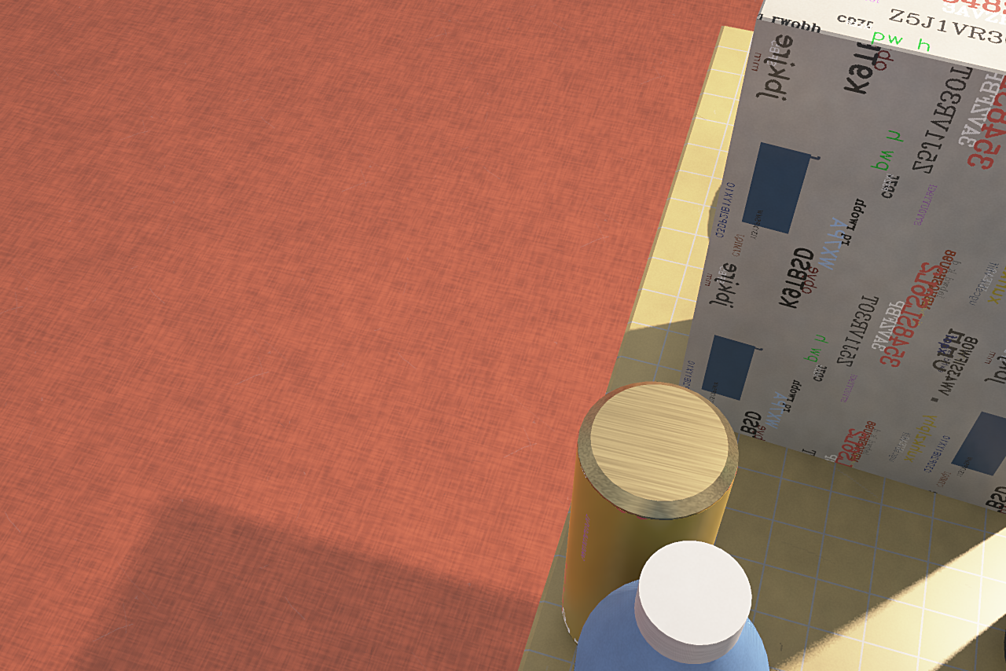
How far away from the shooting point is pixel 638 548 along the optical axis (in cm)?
38.6

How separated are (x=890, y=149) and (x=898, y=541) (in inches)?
7.81

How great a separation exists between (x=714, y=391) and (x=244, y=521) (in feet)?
3.46

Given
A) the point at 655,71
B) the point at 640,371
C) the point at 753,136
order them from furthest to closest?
the point at 655,71 > the point at 640,371 > the point at 753,136

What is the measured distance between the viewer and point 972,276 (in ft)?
1.37

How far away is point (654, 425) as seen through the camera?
1.263ft

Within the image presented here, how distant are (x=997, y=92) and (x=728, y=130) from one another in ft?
1.02

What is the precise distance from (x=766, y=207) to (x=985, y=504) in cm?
19.0

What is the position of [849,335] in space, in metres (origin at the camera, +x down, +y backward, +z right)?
(0.000, -0.464, 0.138)

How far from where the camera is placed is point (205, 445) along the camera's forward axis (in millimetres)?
1536

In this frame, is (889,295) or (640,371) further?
(640,371)

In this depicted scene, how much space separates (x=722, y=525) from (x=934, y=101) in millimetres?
217

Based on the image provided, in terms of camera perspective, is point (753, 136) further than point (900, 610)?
No

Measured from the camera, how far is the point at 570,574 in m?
0.44

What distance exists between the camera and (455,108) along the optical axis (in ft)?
6.35

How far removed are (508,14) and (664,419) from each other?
1.80 m

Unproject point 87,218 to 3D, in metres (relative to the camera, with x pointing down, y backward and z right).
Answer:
(-0.180, -1.784, -0.636)

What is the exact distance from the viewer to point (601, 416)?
38.7cm

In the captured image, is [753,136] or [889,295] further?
[889,295]

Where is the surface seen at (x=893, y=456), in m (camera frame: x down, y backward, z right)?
(0.053, -0.513, 0.172)

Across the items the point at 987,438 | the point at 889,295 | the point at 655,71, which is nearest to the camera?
the point at 889,295

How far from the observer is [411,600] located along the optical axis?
1.40 metres

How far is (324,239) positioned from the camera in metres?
1.76
